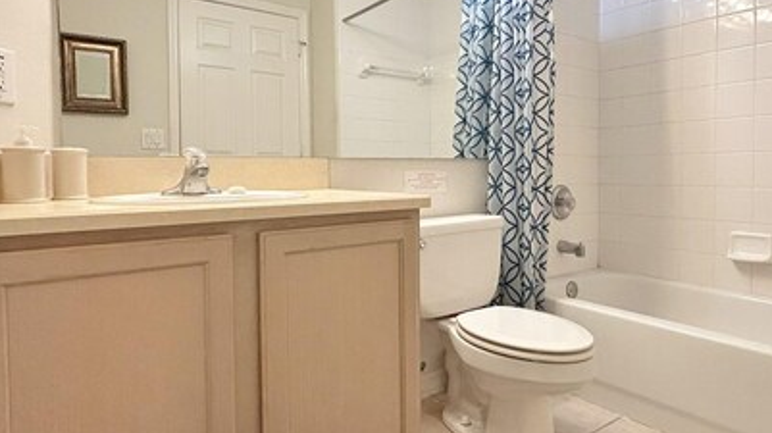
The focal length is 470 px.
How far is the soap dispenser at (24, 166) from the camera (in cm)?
99.4
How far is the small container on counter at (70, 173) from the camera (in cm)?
108.5
